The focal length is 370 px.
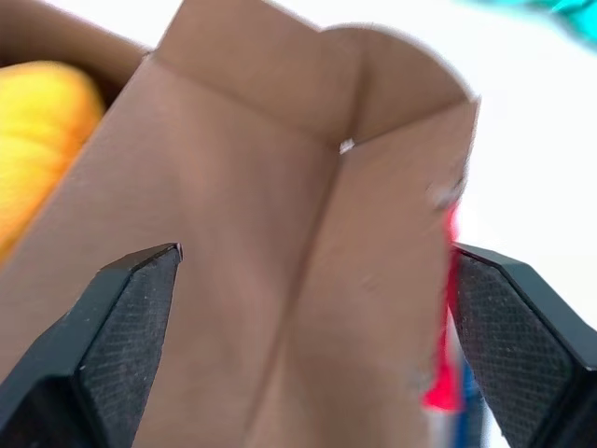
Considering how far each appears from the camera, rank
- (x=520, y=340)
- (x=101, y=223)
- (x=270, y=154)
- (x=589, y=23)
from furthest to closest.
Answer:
1. (x=589, y=23)
2. (x=270, y=154)
3. (x=101, y=223)
4. (x=520, y=340)

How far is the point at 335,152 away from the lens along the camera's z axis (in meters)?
0.18

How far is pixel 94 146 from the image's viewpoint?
0.13m

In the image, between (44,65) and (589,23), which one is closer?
(44,65)

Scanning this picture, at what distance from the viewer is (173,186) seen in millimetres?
138

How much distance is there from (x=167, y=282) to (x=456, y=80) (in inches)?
4.71

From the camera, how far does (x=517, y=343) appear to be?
0.07 meters

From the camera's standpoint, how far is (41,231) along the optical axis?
0.12 m

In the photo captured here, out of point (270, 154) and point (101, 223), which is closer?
point (101, 223)

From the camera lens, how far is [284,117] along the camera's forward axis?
0.560 feet

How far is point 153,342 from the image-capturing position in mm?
82

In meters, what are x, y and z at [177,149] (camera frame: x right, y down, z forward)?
(-0.045, -0.029, 0.143)

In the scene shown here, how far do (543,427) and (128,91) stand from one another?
0.16 metres

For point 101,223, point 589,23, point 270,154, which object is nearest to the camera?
point 101,223

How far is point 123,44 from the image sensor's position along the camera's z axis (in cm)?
15.0

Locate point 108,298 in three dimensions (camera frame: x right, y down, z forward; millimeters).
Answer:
(-33, 13, 66)

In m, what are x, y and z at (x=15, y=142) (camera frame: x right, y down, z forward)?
(-0.098, -0.029, 0.128)

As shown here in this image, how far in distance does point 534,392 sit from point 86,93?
0.574ft

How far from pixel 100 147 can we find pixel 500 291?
13.1cm

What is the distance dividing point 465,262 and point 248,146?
0.11m

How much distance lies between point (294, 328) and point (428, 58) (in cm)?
11.3

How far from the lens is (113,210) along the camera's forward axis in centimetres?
12.6

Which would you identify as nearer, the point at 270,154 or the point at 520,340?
the point at 520,340
